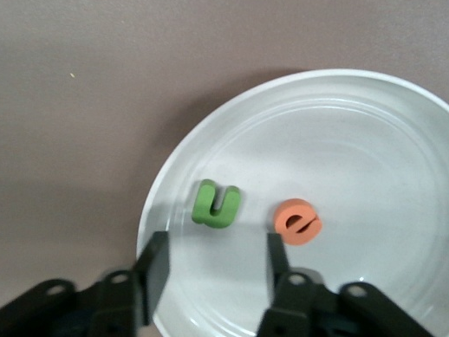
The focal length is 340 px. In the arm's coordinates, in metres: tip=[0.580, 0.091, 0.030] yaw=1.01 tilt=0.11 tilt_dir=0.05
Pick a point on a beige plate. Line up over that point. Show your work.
Beige plate: pixel (379, 146)
Where the gripper would land: (218, 231)
Error right in the image ≈ 0.091 m
Error up in the image ≈ 0.044 m
Image right, in the arm's axes = (cos(yaw), sin(yaw)) = (cos(1.01), sin(1.01)) = (0.532, 0.847)
Image up, in the arm's axes = (-sin(yaw), cos(yaw)) = (-0.847, 0.532)
Move = error right * image right + error up * image up = 0.091 * (0.532, 0.847) + 0.044 * (-0.847, 0.532) = (0.011, 0.100) m
Target = tip + move = (0.580, 0.091) + (0.011, 0.100) = (0.591, 0.191) m
Length of the move = sqrt(0.011^2 + 0.100^2) = 0.101 m
Lined up before moving (within 0.02 m)? 0.101 >= 0.02, so no
